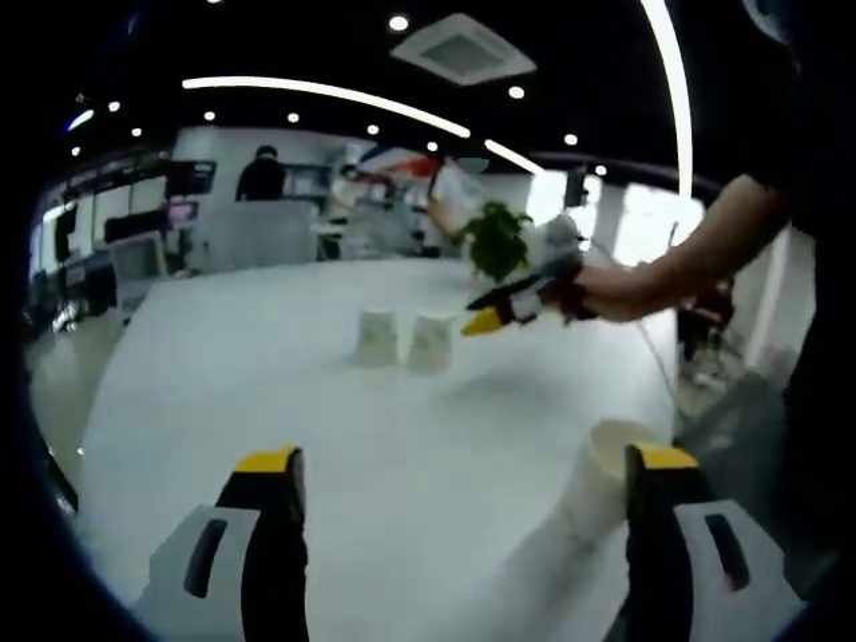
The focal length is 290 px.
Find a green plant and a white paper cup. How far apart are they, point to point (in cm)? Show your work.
Green plant: at (498, 248), depth ~ 80.8 cm
White paper cup: at (376, 335), depth ~ 38.7 cm
Offset in the image plane ~ 33.7 cm
Depth offset = 80.8 - 38.7 = 42.1 cm
Total distance = sqrt(offset in the image plane**2 + depth offset**2) = sqrt(33.7**2 + 42.1**2) = 53.9 cm
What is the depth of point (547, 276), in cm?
35.2
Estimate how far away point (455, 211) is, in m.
1.484
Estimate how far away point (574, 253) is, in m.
0.331
